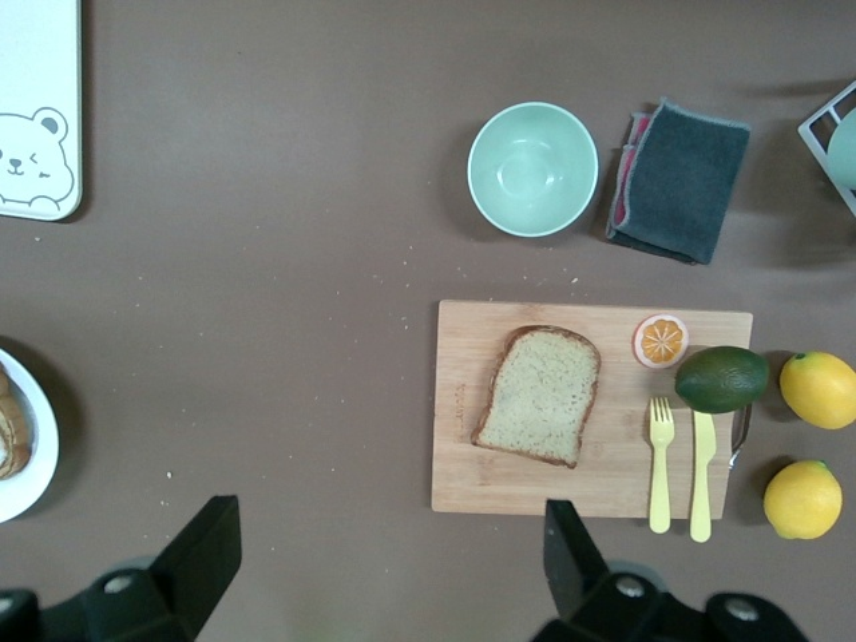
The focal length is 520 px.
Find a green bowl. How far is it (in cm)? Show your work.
Position in the image: (532, 154)
Endpoints: (532, 102), (532, 236)
Span in the image = 236 - 102 = 134 px
Actual span ≈ 12.0 cm
Distance from the camera = focal length · actual span / span in the image = 520 · 12.0 / 134 = 46.6 cm
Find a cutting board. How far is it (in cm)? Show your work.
Position in the image: (474, 480)
Endpoints: (587, 515), (595, 307)
Span in the image = √((595 - 587)² + (515 - 307)²) = 208 px
Actual span ≈ 23.7 cm
Distance from the camera = focal length · actual span / span in the image = 520 · 23.7 / 208 = 59.2 cm
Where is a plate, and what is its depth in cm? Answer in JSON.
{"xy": [22, 488], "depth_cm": 56.1}
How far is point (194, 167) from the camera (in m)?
0.526
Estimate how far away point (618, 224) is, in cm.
49.8
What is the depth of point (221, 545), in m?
0.137
